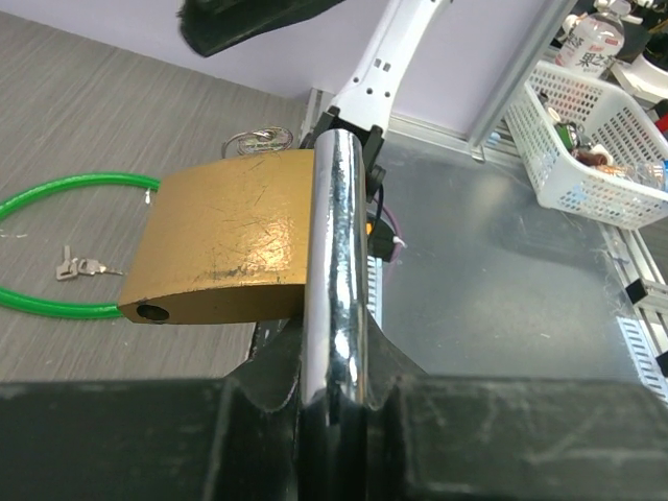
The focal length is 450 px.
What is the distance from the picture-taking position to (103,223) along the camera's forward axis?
1.546 ft

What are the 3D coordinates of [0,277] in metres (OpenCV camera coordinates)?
(-0.299, 0.024, 0.404)

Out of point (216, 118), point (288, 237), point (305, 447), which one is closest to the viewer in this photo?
point (305, 447)

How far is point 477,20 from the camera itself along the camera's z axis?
0.646 meters

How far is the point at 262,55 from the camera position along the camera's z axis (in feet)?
2.283

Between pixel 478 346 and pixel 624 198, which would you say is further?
pixel 624 198

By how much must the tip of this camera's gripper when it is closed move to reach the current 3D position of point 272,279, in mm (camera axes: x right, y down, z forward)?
(-13, -12, -40)

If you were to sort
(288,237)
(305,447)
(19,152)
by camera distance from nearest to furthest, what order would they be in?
(305,447), (288,237), (19,152)

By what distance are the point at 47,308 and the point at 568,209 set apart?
714 millimetres

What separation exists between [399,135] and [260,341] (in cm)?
44.8

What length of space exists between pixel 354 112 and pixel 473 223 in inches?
11.43

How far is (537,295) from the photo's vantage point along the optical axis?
1.913 ft

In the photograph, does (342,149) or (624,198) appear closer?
(342,149)

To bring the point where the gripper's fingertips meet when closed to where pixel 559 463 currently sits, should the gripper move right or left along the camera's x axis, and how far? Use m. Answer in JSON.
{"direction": "right", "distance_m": 0.017}

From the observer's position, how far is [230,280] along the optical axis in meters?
0.110

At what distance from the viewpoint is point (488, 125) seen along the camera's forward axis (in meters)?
0.756

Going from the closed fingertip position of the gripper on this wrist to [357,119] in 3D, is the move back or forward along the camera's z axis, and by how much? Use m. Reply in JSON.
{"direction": "forward", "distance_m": 0.285}

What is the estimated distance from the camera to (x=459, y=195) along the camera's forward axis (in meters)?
0.678

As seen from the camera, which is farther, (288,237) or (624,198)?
(624,198)

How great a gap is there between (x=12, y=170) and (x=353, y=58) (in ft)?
1.592

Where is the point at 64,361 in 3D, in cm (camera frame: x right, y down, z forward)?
(-22.4, 9.2, 37.4)

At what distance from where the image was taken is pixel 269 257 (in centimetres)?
11.3

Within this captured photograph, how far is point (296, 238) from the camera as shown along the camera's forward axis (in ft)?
0.379

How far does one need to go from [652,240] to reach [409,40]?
255.2 centimetres

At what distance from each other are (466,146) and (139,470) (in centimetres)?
80.4

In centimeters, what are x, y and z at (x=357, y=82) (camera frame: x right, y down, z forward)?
(2.3, -16.5, 44.4)

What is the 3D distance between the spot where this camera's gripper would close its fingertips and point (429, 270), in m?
0.427
